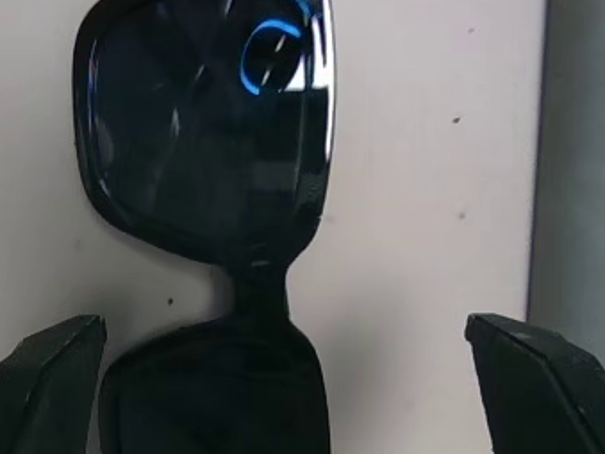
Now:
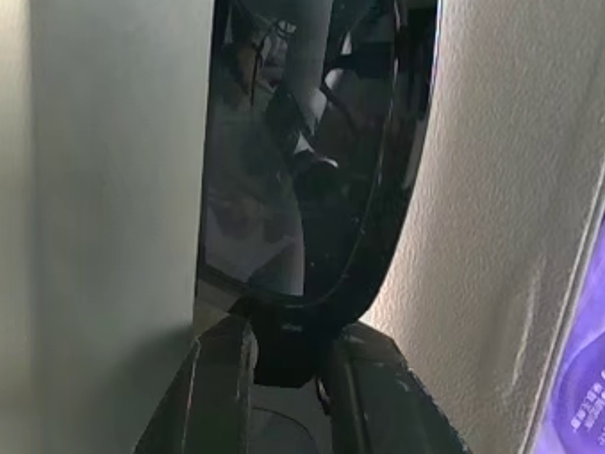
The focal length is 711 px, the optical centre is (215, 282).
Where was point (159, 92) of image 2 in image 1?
out of view
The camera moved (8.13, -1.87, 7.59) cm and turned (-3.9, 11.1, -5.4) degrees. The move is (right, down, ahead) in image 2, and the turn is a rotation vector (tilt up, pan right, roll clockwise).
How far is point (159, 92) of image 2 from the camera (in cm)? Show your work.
In image 1: out of view, so can't triangulate
Depth ≈ 10.9 cm
